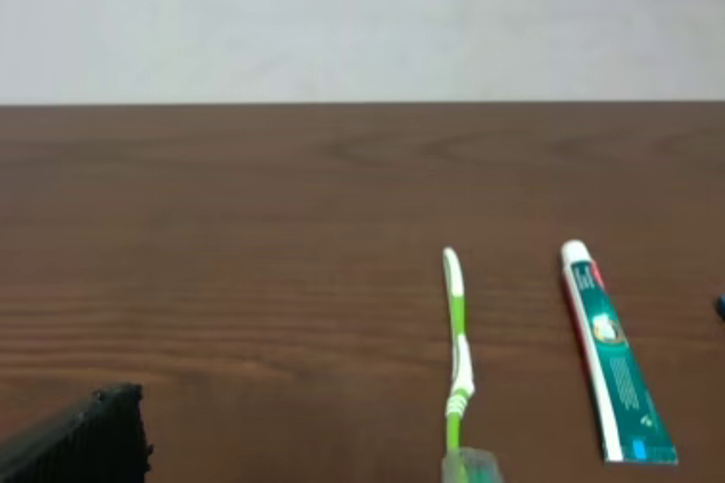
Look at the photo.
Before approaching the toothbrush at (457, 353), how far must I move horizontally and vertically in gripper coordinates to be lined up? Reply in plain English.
Move 0.01 m to the right and 0.15 m down.
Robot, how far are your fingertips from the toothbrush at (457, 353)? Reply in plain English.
That's about 0.24 m.
